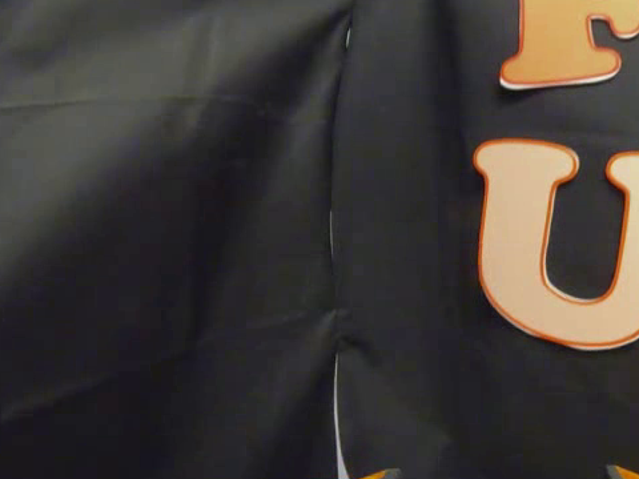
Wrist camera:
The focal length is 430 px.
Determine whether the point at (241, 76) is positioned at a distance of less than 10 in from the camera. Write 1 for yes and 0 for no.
0
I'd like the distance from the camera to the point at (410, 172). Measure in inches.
28.6 in
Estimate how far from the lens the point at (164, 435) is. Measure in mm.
573 mm
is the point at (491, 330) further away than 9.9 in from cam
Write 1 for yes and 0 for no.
1
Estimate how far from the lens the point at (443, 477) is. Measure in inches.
28.5 in
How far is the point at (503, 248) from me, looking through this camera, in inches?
22.7 in
